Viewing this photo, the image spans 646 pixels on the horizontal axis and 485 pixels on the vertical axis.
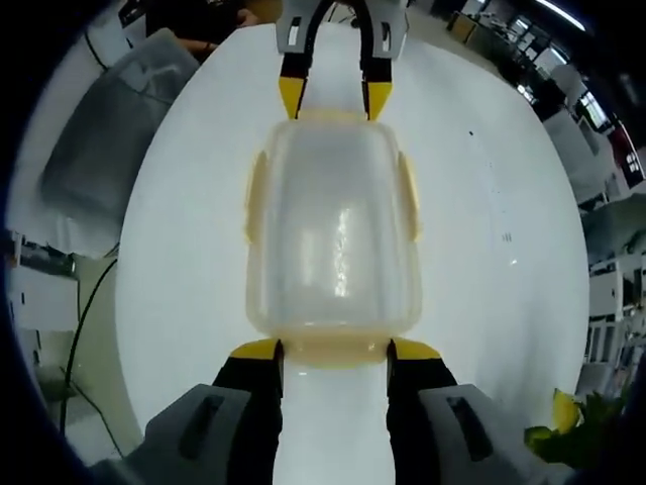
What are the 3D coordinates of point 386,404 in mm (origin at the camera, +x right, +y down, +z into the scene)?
(62, 183, 191)

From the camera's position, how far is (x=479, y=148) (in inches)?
11.78

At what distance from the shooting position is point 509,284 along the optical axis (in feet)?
0.796

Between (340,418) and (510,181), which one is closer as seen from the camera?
(340,418)

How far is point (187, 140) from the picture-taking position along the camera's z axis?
240 mm

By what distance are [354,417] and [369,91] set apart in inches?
12.88

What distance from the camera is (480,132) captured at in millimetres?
313

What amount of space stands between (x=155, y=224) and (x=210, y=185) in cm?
9.5

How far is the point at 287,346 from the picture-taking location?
110 millimetres

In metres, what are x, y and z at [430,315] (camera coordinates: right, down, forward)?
(0.114, 0.081, 0.220)

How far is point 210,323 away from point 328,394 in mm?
149

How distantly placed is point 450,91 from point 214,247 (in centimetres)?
55.4

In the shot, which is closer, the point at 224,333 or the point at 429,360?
the point at 429,360

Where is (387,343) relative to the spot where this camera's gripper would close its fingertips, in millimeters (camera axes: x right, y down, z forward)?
(20, -1, -18)

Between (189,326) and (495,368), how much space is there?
417 millimetres

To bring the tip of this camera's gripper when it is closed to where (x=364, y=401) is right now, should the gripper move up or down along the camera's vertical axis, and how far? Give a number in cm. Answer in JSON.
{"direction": "down", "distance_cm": 11.8}

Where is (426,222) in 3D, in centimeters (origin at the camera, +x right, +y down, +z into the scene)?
(11.7, -2.9, 24.6)

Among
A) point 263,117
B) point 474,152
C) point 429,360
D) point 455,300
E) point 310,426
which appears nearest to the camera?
point 429,360

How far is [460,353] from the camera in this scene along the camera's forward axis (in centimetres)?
21.3

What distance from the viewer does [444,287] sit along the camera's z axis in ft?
0.754

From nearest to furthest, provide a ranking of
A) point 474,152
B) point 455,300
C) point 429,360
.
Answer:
1. point 429,360
2. point 455,300
3. point 474,152

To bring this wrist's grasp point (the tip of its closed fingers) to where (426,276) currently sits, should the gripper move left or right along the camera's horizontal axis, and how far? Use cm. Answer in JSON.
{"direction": "right", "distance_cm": 9.8}

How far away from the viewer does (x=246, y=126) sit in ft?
0.830

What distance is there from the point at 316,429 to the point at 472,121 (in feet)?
1.909

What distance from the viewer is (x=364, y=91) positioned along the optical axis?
0.146 metres

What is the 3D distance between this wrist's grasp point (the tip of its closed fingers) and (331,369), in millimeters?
102

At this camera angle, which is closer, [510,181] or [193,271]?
[193,271]
